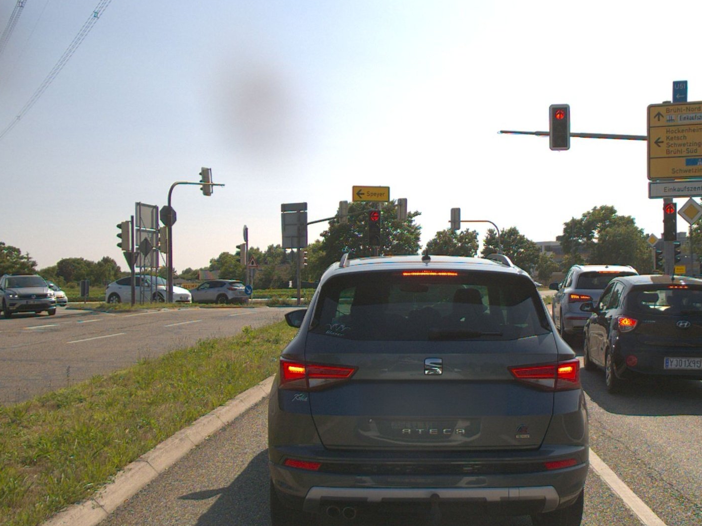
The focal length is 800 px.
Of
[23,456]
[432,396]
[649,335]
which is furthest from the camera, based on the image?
[649,335]

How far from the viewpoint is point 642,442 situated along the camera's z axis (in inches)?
275

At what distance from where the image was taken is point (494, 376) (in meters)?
3.95

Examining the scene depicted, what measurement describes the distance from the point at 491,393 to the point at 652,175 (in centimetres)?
2212

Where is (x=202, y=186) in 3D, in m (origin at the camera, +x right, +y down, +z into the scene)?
(-7.41, -3.65, 40.78)

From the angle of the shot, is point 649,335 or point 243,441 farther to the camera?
point 649,335

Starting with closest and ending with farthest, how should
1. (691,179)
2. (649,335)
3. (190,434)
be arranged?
1. (190,434)
2. (649,335)
3. (691,179)

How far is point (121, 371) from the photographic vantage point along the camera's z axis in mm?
11280

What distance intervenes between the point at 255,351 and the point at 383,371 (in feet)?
32.4

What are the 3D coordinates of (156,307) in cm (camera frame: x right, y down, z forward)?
(-793, 172, 3326)

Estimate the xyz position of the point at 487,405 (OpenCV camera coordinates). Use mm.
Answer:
(682, 679, 3953)

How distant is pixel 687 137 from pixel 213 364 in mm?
17955

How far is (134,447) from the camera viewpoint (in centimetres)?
618

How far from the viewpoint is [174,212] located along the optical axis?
37697 mm

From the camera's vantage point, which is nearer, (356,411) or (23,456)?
(356,411)

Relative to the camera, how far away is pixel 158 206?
36.3 m

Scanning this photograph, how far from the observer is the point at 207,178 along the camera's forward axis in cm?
4091

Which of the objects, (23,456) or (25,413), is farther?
(25,413)

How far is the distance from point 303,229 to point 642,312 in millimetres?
43310

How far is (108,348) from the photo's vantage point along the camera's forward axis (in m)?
16.1

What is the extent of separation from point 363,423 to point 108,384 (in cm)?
661

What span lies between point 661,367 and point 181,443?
595 cm

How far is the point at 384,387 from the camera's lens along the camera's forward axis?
3977 millimetres
